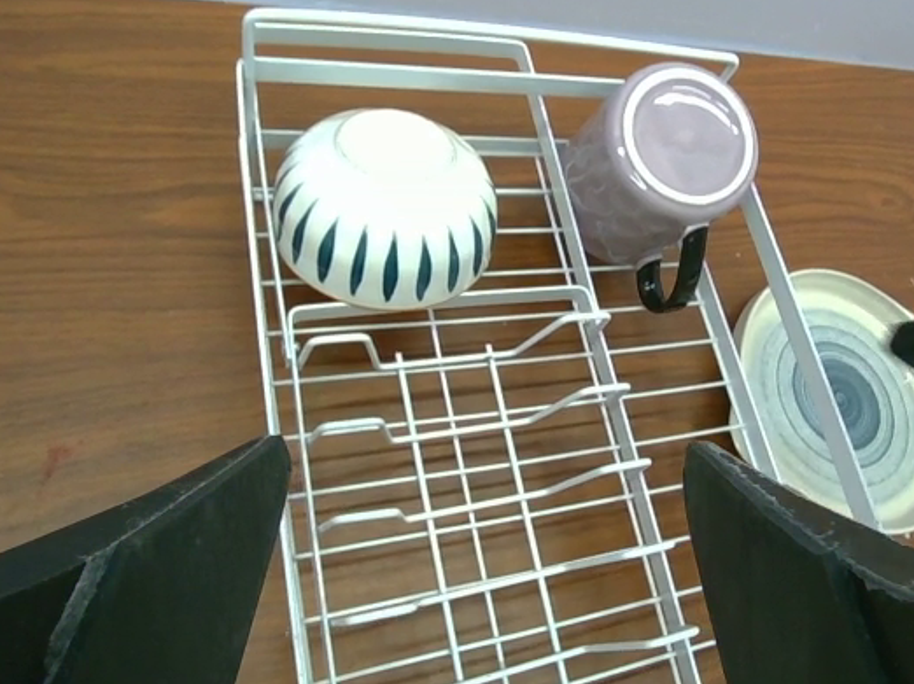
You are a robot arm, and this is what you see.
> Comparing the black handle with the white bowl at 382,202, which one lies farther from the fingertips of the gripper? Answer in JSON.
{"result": "black handle"}
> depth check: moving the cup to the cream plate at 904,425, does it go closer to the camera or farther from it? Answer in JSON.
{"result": "farther"}
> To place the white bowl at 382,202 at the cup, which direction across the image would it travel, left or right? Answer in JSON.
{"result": "right"}
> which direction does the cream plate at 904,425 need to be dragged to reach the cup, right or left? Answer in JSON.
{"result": "left"}
